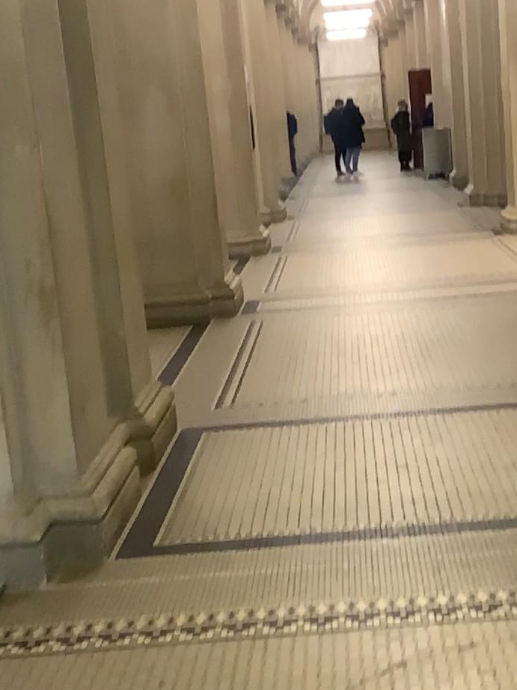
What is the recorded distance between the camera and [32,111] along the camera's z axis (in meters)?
4.14

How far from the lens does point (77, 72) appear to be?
4392mm

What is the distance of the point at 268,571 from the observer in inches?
160

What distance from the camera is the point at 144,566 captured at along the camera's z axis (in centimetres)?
424

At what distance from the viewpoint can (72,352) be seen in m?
4.44

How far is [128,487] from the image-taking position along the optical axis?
15.4 ft

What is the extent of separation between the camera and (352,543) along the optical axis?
4276 mm
